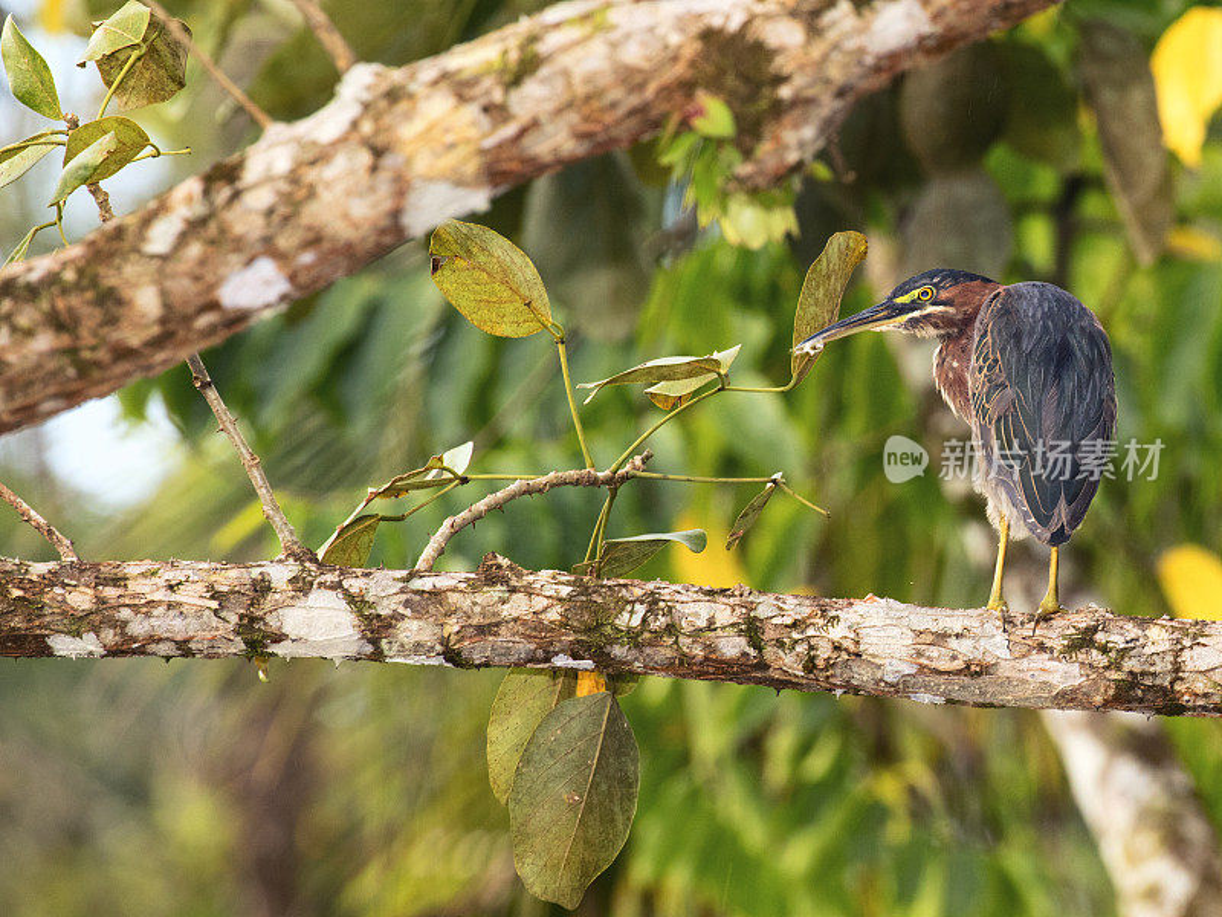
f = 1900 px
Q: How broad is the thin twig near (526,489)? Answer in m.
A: 0.008m
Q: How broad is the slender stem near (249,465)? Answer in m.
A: 0.010m
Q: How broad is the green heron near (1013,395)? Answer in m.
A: 0.093m
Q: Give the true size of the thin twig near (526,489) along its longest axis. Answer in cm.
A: 14.9cm
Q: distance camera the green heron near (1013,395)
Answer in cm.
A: 105.2cm
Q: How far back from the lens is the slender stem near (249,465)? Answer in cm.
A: 109.5cm
